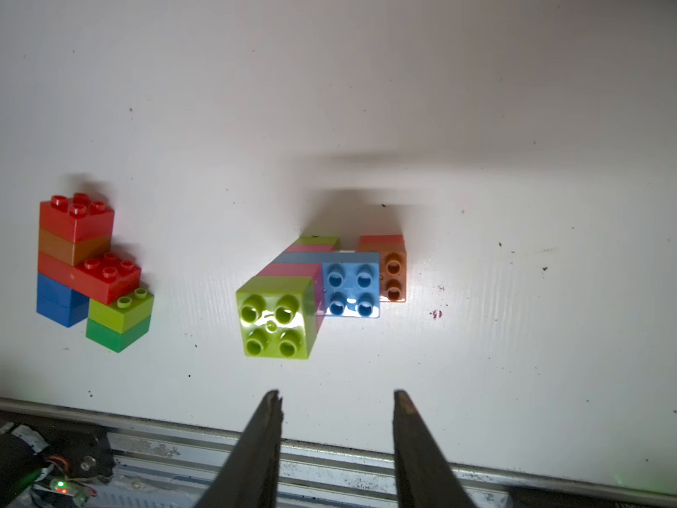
Measured in 3D, the distance from point (672, 376) to point (603, 480) is 9.9 centimetres.
Taking depth into account, point (650, 118) and point (287, 80) are 22.3 centimetres apart.
In camera coordinates, point (603, 480) has a depth of 23.9 centimetres.
In the comparison between point (598, 405) and point (650, 118), the closer to the camera is point (650, 118).
Point (287, 80) sits 18.9 centimetres from the camera.
Point (231, 136) is at a depth of 20.3 centimetres.
